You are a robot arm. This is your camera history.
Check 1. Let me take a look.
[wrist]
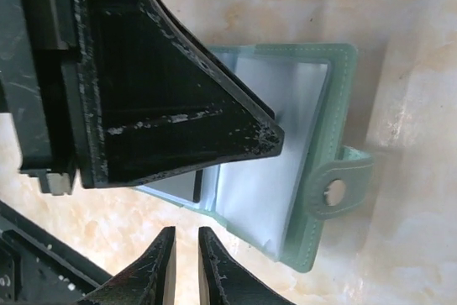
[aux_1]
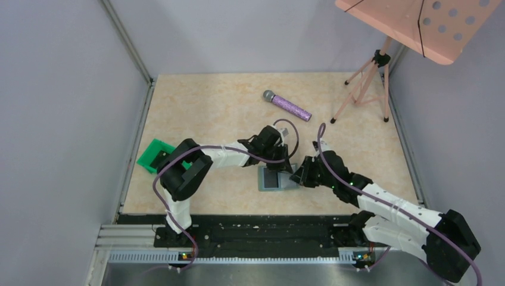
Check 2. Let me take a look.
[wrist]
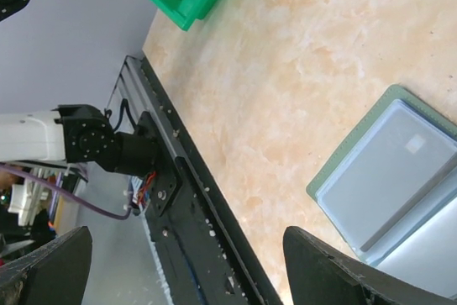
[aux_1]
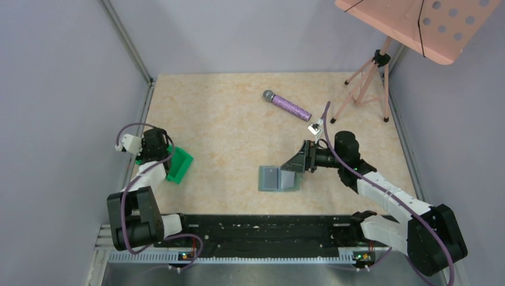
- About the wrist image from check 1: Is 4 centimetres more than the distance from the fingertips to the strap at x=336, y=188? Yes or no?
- no
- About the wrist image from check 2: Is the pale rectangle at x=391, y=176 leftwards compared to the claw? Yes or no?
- no
